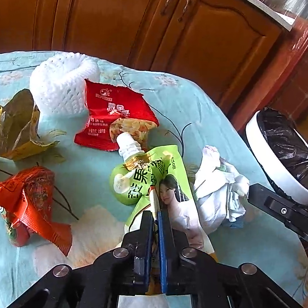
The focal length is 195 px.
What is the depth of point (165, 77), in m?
0.33
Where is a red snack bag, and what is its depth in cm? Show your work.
Location: (115, 117)
Edge pixels: (89, 113), (156, 126)
Size in the image = √((156 − 89)² + (126 − 113)²) = 68 px
Physical size ≈ 6.7 cm
Depth = focal length × physical size ÷ size in the image = 195 × 6.7 ÷ 68 = 19.2 cm
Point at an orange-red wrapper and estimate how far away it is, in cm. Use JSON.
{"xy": [30, 202], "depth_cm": 8.9}
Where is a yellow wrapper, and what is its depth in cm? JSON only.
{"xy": [18, 127], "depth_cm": 12.1}
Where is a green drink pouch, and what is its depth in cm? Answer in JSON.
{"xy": [153, 180], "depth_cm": 13.8}
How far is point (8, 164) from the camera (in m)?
0.14
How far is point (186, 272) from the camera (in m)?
0.07
